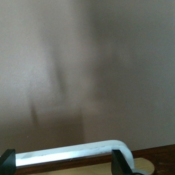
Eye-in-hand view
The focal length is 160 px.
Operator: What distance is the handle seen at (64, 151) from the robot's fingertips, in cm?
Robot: 0.5 centimeters
